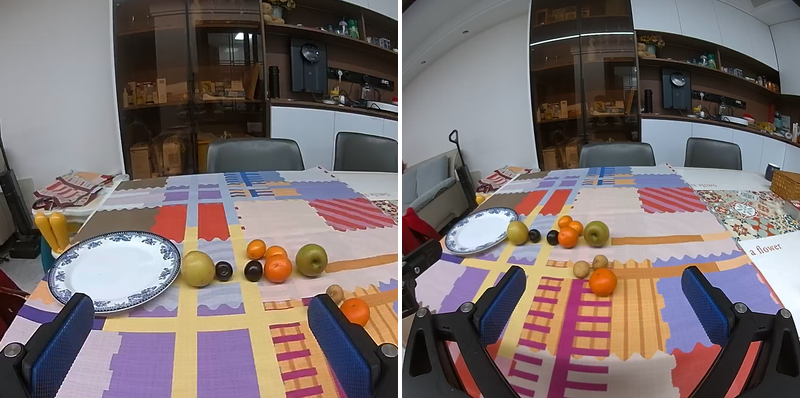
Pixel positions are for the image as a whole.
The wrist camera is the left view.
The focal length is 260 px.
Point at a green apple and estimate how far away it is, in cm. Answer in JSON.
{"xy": [310, 259], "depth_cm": 34.3}
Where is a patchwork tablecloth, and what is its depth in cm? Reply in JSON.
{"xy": [217, 366], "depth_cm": 24.1}
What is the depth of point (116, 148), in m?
1.708
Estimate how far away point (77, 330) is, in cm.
8.7
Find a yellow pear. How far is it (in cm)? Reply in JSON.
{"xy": [198, 268], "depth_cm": 34.2}
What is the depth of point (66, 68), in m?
1.414
